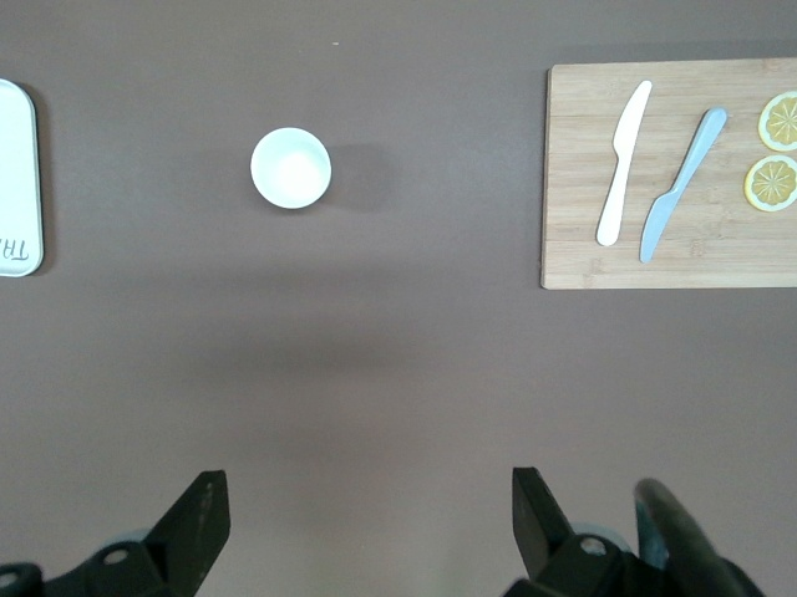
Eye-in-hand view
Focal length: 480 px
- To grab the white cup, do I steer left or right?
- left
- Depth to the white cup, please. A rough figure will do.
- approximately 504 mm
